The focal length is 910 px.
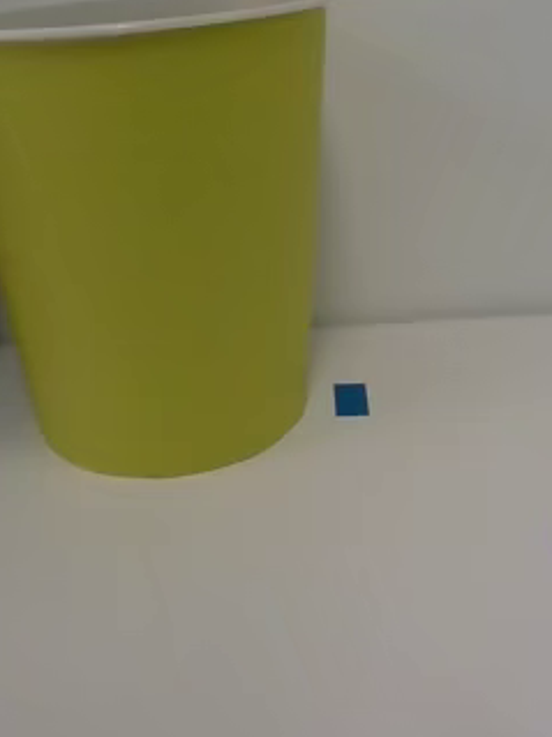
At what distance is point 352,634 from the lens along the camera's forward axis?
373 millimetres

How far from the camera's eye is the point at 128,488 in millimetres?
469

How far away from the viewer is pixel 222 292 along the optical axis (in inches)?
17.01

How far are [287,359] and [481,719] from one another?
20.7 centimetres

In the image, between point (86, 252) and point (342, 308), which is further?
point (342, 308)

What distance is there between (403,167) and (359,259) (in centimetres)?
7.0

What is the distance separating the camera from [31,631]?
0.381 metres

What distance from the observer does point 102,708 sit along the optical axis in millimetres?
345

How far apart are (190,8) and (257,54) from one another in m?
0.165

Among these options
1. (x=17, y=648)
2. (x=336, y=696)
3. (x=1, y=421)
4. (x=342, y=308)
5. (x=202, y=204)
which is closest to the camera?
(x=336, y=696)

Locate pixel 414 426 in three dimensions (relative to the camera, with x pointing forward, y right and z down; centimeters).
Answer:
(50.9, 7.5, 3.0)

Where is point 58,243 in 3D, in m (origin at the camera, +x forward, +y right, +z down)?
(0.411, -0.100, -0.058)

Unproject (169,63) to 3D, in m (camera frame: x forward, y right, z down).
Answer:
(0.361, -0.044, -0.126)

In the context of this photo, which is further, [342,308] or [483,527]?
[342,308]

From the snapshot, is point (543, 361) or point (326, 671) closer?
point (326, 671)

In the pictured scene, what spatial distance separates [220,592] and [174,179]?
17.9cm

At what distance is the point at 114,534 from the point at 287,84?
22.4 centimetres

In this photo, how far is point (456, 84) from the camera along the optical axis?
55.4 cm

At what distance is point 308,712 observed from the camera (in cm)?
34.0

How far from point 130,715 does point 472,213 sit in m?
0.387

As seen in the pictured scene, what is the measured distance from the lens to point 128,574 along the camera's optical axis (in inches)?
16.16

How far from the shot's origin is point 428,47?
54.2 cm

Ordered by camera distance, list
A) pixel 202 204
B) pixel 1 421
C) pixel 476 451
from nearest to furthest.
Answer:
pixel 202 204 → pixel 476 451 → pixel 1 421
